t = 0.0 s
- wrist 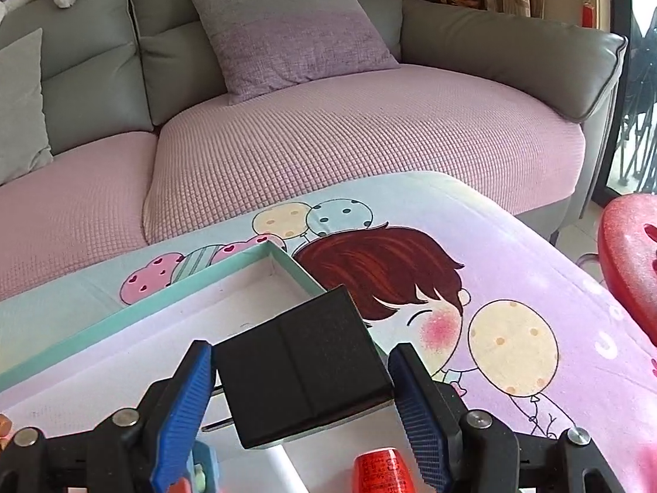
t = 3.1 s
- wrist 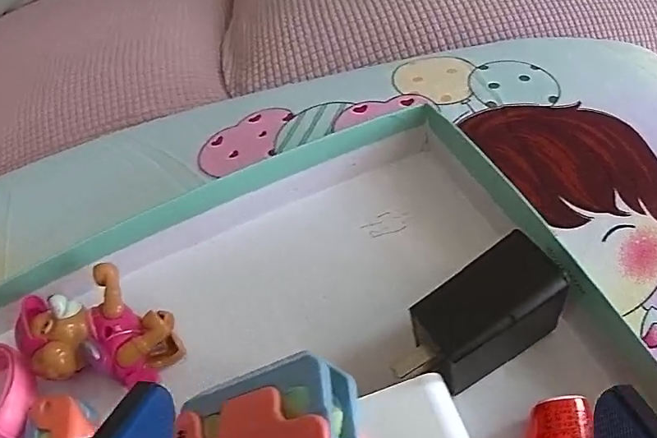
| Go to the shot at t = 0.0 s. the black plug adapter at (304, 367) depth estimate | 10.4 cm |
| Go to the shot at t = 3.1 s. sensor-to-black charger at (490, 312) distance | 16.4 cm |
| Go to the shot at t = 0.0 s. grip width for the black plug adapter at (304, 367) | 4.8 cm |
